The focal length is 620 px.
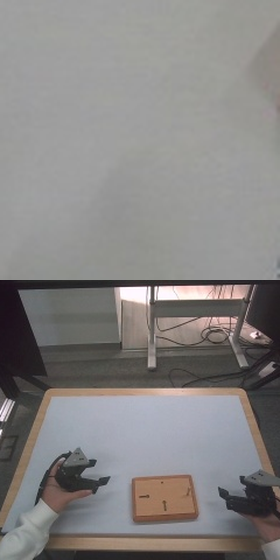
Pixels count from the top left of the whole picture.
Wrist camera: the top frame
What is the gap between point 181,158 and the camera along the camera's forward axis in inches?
6.70

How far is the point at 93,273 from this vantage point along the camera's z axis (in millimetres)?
146

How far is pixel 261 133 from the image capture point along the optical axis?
0.591ft

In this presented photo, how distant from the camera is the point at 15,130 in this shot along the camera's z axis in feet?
0.548

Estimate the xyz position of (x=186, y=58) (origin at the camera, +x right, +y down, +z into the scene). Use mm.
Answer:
(13, -24, 193)

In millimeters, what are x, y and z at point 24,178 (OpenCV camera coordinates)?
(-30, 10, 158)

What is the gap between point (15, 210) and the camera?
152 millimetres

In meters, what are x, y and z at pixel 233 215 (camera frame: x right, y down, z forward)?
(0.023, 0.020, 0.162)

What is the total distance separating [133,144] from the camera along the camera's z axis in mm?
171

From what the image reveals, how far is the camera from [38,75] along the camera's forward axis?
0.180 m

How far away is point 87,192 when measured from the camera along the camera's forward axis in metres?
0.159

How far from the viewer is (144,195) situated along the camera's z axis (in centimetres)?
16.1
